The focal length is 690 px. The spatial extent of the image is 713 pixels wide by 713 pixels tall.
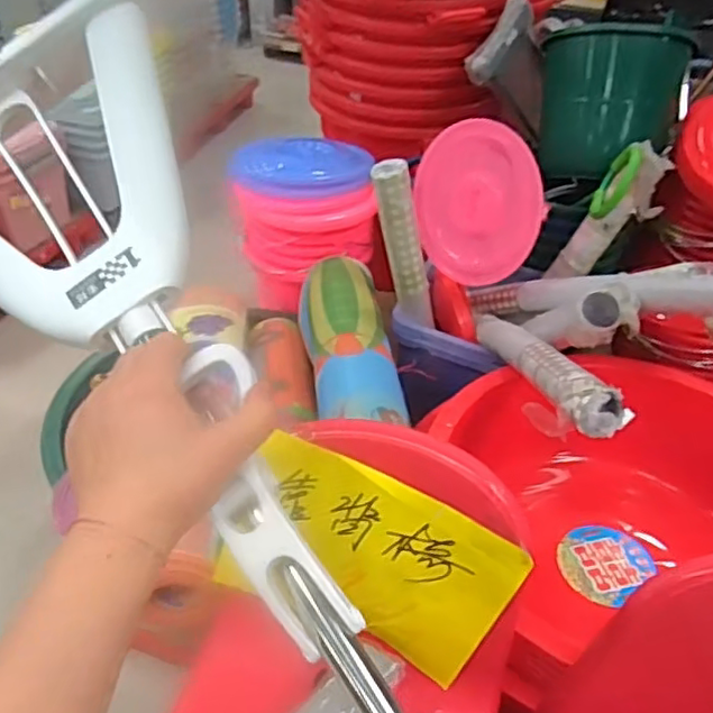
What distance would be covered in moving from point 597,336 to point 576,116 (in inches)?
25.75

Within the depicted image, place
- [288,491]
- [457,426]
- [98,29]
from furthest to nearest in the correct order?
[457,426], [288,491], [98,29]

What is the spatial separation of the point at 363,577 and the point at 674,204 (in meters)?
1.344

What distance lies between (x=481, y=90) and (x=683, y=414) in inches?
36.34

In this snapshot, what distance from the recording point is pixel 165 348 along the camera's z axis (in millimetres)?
371

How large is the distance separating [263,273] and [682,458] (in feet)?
3.402

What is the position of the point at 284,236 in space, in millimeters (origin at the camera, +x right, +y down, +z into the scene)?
(-179, -290, 1734)

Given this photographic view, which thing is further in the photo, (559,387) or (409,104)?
(409,104)

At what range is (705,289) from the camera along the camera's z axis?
3.873ft

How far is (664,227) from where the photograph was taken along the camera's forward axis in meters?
1.722

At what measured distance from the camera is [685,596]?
1.963ft

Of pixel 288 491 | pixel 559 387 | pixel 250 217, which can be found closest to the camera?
pixel 288 491

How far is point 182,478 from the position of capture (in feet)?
1.111

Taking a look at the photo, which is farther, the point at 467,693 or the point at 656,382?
the point at 656,382

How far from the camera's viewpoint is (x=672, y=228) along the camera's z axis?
172.1cm

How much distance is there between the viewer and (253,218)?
5.621ft

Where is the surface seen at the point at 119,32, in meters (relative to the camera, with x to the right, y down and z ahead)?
(-0.164, -0.221, 0.495)

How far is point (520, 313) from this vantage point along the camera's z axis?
5.127ft

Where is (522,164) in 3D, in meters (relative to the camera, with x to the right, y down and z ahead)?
(0.313, -0.358, 1.361)

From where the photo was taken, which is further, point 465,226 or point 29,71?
point 465,226

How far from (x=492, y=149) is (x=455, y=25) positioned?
438 mm

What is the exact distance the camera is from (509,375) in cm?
131.6

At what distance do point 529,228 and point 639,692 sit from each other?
962 mm
